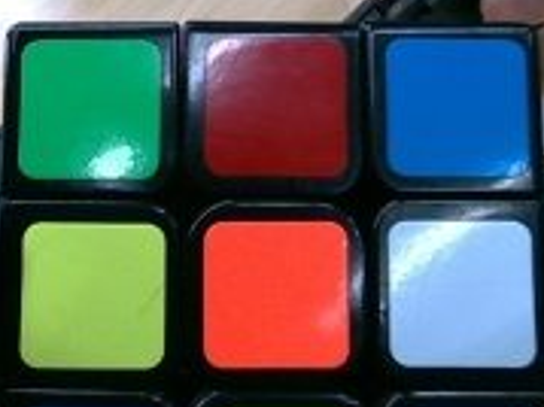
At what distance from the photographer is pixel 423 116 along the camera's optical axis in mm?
81

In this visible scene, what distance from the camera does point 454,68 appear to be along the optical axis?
0.267 ft

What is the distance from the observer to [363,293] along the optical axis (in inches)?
3.09

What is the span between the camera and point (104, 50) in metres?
0.077

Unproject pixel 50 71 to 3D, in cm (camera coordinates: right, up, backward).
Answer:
(-2.7, 1.6, -7.6)

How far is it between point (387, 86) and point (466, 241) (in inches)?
0.79

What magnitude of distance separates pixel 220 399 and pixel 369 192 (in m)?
0.030

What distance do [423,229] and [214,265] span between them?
0.080ft

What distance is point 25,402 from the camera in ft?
0.244

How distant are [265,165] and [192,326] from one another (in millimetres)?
20

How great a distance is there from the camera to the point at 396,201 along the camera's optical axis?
80 mm

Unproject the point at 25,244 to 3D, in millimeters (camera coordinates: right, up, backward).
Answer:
(-29, -5, -75)

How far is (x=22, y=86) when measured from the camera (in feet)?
0.250

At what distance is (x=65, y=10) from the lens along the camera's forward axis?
42.5 cm
